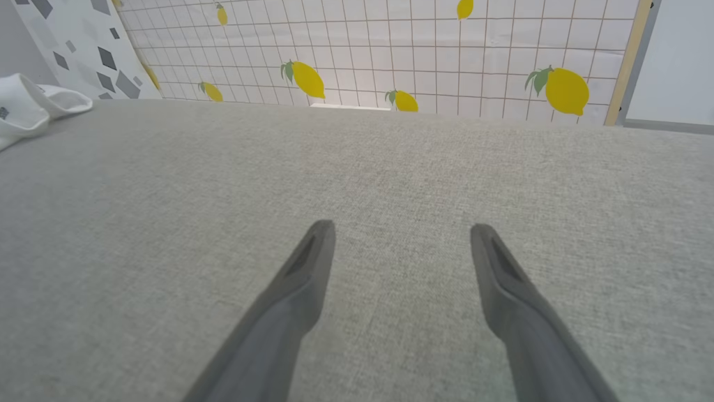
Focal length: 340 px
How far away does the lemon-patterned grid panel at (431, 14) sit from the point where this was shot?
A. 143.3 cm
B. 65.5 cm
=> B
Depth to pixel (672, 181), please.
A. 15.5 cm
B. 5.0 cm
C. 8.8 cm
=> A
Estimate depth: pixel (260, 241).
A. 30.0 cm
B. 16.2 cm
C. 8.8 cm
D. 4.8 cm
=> B
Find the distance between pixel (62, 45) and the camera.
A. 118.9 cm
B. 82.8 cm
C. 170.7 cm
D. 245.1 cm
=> A
